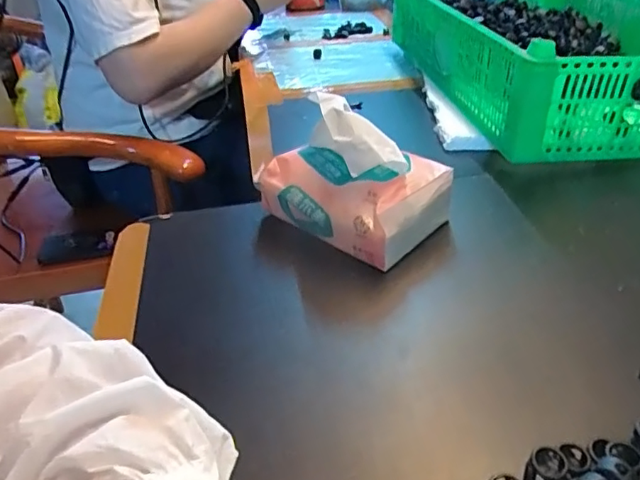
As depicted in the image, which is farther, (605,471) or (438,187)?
(438,187)

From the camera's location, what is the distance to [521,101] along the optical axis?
19.53 inches

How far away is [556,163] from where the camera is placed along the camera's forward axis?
1.716 ft

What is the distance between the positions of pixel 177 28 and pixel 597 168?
566 millimetres

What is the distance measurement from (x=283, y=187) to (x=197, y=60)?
44.3 cm

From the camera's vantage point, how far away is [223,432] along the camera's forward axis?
279 mm

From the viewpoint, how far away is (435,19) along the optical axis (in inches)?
27.54

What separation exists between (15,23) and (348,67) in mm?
701

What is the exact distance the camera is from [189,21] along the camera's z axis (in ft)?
2.484

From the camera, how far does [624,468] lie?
0.255 m

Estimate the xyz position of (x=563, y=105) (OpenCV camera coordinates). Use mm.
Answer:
(224, -124, 492)

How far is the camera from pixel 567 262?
1.346 feet

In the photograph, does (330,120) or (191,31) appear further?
(191,31)

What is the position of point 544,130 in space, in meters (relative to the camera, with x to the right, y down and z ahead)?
(0.210, -0.103, 0.503)

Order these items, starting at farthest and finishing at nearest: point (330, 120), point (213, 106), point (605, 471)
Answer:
point (213, 106) > point (330, 120) > point (605, 471)

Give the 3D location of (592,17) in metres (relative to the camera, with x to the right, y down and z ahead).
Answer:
(0.395, -0.323, 0.768)

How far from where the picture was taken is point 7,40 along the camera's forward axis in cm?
186.9

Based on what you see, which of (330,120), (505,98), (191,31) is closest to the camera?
(330,120)

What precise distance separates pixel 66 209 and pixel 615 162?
93.7cm

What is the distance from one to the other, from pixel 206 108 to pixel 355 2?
43.7cm

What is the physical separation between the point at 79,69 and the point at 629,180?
2.557 feet

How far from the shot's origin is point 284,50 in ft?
3.088

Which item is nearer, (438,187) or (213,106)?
(438,187)
